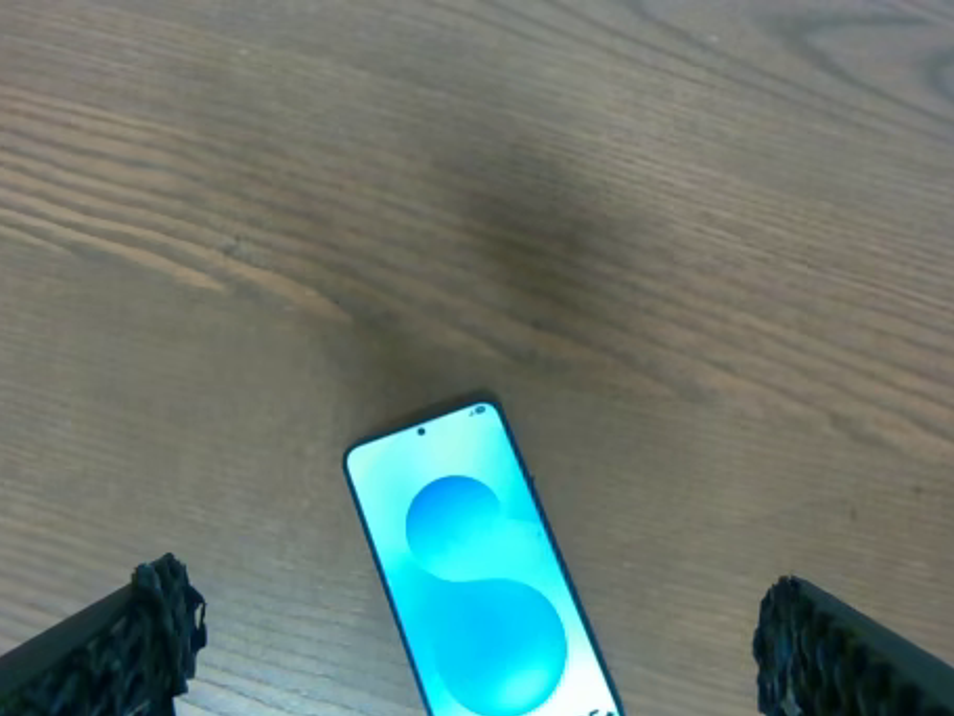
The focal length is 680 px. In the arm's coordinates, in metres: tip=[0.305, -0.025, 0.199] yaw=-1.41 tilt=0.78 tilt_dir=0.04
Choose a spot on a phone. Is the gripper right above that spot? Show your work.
Phone: pixel (521, 698)
Where the gripper would land: (412, 606)
Offset right in the image ≈ 0.046 m
Offset up in the image ≈ -0.035 m
Image right, in the arm's axes = (cos(yaw), sin(yaw)) = (cos(-1.41), sin(-1.41)) = (0.160, -0.987)
Image up, in the arm's axes = (-sin(yaw), cos(yaw)) = (0.987, 0.160)
Move = offset right × image right + offset up × image up = 0.046 × (0.160, -0.987) + (-0.035) × (0.987, 0.160) = (-0.027, -0.051) m
Target = tip + move = (0.305, -0.025) + (-0.027, -0.051) = (0.278, -0.076) m
Distance to move = √((-0.027)² + (-0.051)²) = 0.058 m
Lined up (within 0.02 m)? 0.058 ≥ 0.02, so no
